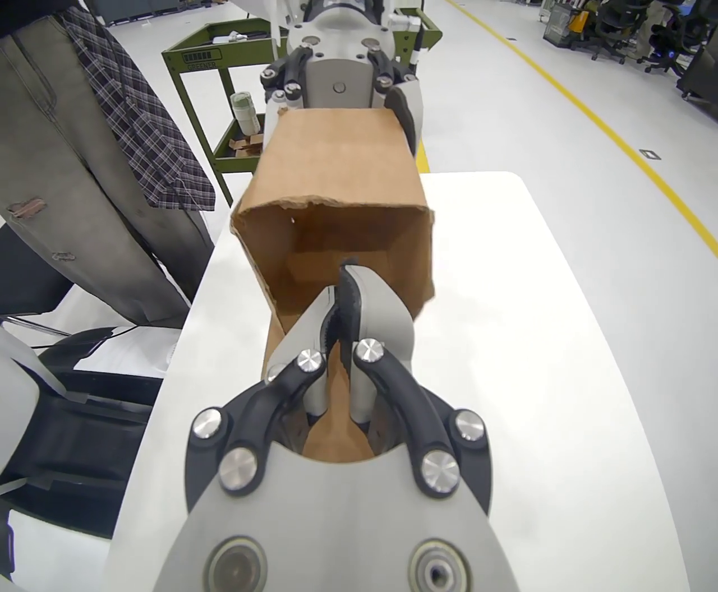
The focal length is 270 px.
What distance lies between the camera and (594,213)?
1.16 m

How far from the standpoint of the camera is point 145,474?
29.5cm

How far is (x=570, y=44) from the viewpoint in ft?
7.51

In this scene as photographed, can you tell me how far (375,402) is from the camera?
82 mm

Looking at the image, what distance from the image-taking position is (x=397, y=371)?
0.08 metres

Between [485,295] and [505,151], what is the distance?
148.8 cm

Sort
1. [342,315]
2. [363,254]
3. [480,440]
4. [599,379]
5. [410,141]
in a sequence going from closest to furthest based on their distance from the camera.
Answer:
1. [480,440]
2. [342,315]
3. [410,141]
4. [363,254]
5. [599,379]

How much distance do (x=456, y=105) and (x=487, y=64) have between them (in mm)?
882

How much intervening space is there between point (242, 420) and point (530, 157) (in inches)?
73.04

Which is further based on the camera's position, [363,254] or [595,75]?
[595,75]

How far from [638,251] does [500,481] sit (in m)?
1.36

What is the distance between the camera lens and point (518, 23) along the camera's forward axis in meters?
2.80

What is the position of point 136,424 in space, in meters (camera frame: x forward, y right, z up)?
(0.612, -0.510, -0.332)

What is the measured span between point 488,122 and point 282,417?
6.919 ft

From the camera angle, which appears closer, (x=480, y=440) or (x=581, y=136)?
(x=480, y=440)

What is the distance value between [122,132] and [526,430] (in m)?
0.80

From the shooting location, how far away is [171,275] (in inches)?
30.58

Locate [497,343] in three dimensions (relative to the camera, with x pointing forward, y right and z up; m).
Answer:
(0.345, 0.194, -0.076)

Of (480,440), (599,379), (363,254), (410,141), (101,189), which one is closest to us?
(480,440)

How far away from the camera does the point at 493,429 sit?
0.958ft

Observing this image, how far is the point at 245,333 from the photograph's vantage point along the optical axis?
1.275ft

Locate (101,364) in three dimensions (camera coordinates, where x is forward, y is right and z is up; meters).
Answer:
(0.614, -0.596, -0.189)

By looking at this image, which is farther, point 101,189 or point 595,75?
point 595,75
